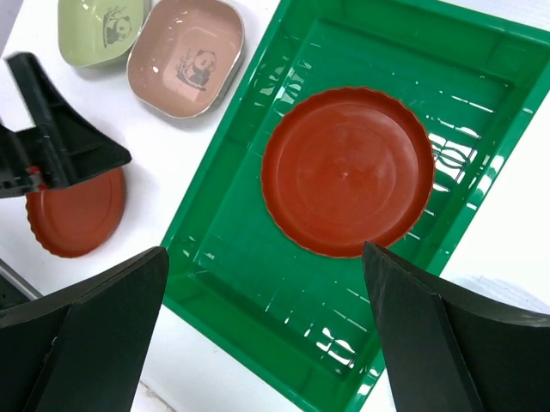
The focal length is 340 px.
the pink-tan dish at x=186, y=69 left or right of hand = Left.
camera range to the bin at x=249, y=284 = 38 cm.
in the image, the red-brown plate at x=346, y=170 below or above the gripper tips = Above.
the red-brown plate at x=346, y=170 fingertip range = 22 cm.
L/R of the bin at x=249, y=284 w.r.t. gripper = Left.
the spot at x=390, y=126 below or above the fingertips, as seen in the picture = Above.
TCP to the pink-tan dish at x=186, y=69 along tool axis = 33 cm.
